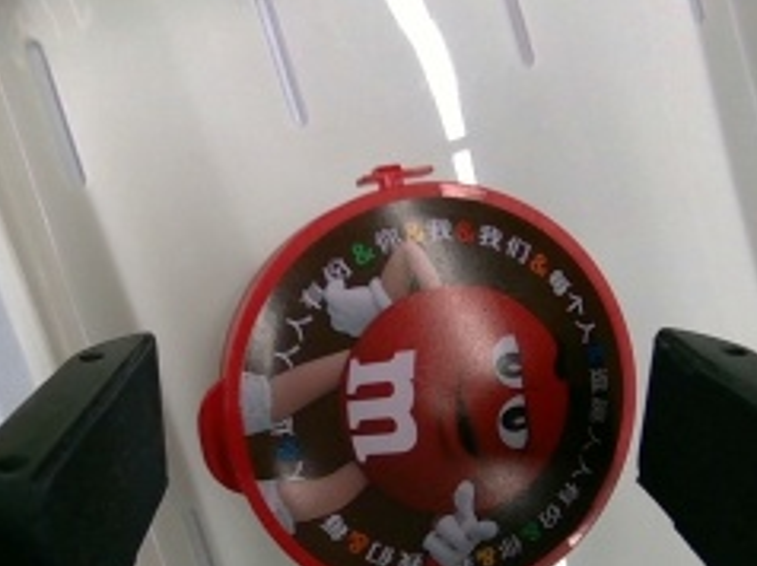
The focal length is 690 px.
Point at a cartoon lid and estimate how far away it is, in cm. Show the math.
Pixel: (415, 421)
Edges: (280, 544), (577, 247)
Size in pixels = sqrt((577 - 280)^2 + (544 - 247)^2) = 420 px
Actual size ≈ 6.3 cm
Distance = focal length * actual size / size in pixels = 690 * 6.3 / 420 = 10.3 cm
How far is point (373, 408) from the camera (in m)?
0.099
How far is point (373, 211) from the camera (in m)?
0.100
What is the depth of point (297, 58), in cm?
17.1
